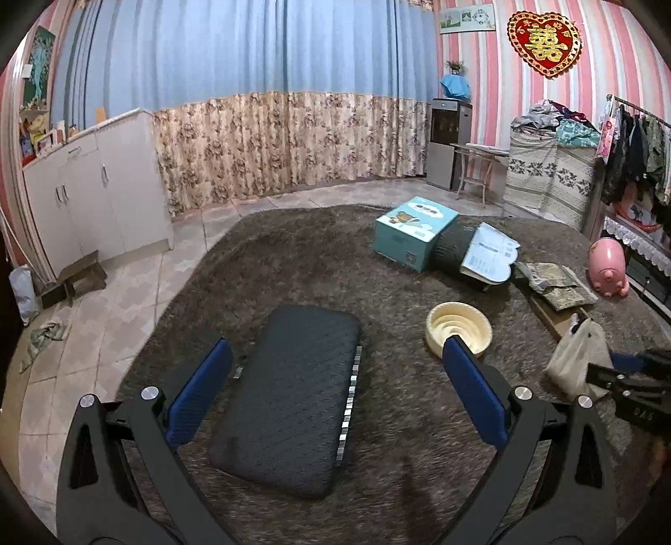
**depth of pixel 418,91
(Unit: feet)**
Around 7.5 feet.

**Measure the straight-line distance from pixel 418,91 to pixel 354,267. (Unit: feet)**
Best guess: 9.5 feet.

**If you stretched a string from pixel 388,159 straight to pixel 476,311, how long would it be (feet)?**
Just about 8.9 feet.

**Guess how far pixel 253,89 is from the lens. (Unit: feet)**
It's 5.4 feet away.

